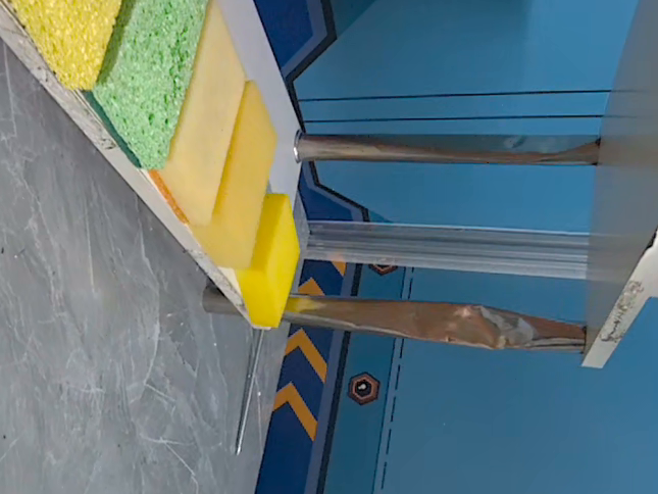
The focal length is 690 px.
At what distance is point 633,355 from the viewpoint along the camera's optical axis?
96.2 cm

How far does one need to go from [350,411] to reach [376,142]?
1.400 feet

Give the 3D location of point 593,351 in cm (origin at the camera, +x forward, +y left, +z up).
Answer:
(56.1, -19.4, -7.7)

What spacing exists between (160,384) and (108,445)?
9.1 cm

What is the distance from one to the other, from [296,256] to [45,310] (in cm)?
27.0

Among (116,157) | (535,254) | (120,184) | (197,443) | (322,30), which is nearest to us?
(116,157)

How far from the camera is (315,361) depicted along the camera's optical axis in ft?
3.337

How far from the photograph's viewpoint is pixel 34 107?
0.393 m

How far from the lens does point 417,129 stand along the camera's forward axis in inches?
35.45

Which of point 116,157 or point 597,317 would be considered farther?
point 597,317

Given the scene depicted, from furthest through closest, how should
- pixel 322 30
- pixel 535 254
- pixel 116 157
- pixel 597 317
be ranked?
pixel 535 254 → pixel 322 30 → pixel 597 317 → pixel 116 157

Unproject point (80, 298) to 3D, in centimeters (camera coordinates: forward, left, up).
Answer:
(44.7, 17.2, -3.3)

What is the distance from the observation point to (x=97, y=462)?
47.7 cm

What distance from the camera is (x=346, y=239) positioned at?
1.078 m

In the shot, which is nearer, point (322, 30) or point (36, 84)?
point (36, 84)

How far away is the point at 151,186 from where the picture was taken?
16.22 inches

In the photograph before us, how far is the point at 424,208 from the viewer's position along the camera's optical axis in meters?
1.036

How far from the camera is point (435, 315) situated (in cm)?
61.9

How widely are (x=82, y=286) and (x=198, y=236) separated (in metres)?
0.086

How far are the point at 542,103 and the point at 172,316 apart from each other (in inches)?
18.97

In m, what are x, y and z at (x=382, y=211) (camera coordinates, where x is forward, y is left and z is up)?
(1.056, -0.068, 0.045)

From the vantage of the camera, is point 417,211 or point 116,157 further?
point 417,211

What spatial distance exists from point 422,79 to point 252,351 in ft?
1.150
